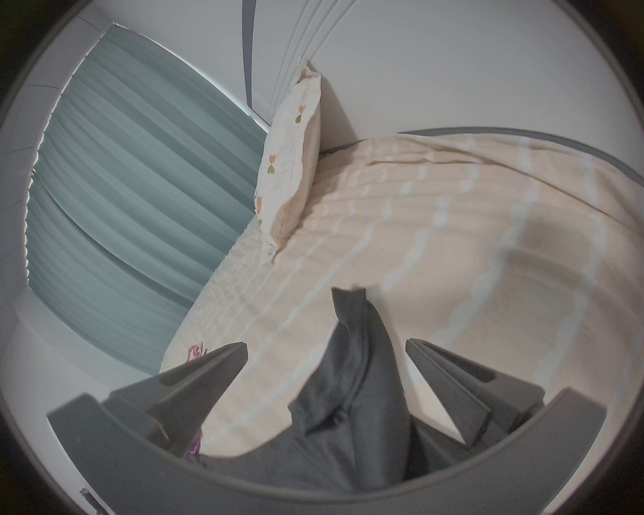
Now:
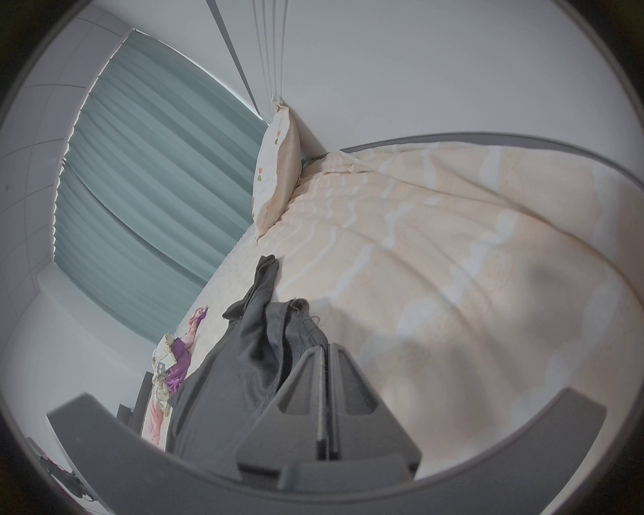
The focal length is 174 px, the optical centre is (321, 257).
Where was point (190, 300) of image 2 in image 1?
[176, 323]
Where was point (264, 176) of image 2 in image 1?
[278, 167]
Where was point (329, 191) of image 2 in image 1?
[405, 186]
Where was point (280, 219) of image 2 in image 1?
[301, 227]
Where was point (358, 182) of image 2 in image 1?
[462, 175]
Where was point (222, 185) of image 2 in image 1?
[205, 190]
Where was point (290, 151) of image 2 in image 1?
[316, 134]
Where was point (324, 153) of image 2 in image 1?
[353, 141]
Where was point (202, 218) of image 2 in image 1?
[183, 229]
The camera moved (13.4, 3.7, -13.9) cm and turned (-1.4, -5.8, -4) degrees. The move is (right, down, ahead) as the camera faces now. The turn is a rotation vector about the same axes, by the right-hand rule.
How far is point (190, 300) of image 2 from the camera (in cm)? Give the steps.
In image 1: (176, 323)
Lens distortion: too large to triangulate
Depth ≈ 165.8 cm
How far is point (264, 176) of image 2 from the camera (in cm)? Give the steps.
In image 1: (278, 167)
Lens distortion: too large to triangulate
Depth ≈ 49.1 cm
